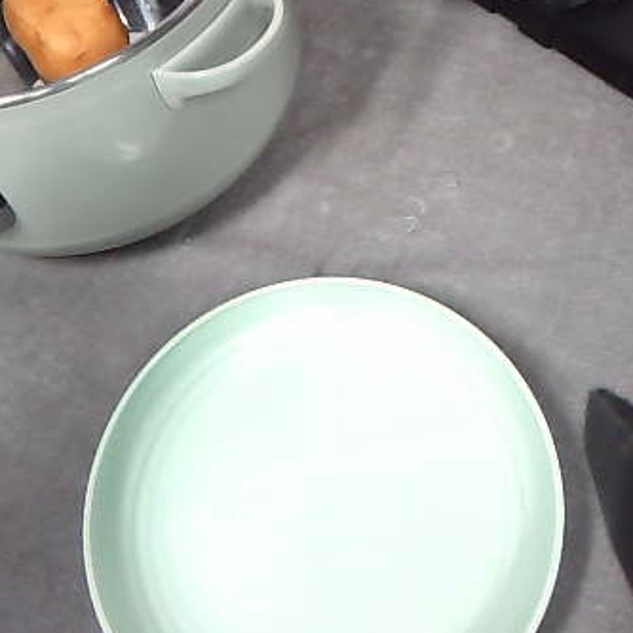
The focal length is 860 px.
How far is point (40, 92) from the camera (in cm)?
37.0
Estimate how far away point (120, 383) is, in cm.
43.2
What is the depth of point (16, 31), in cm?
47.9
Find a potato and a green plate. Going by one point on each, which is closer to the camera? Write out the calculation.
Potato: pixel (67, 21), depth ≈ 45.5 cm
Green plate: pixel (326, 483), depth ≈ 37.6 cm
Compare the depths: 37.6 < 45.5
Closer to the camera: green plate
